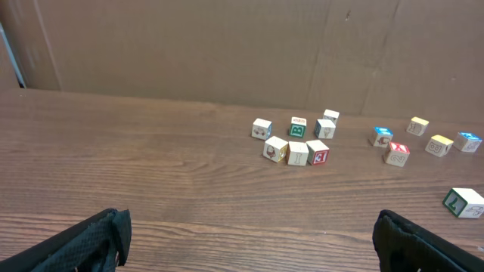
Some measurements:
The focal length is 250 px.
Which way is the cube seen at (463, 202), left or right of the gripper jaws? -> Right
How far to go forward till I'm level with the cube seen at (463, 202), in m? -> About 0.190 metres
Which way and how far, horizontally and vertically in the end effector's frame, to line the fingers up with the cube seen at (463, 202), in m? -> 0.303 metres to the right; 0.157 metres down
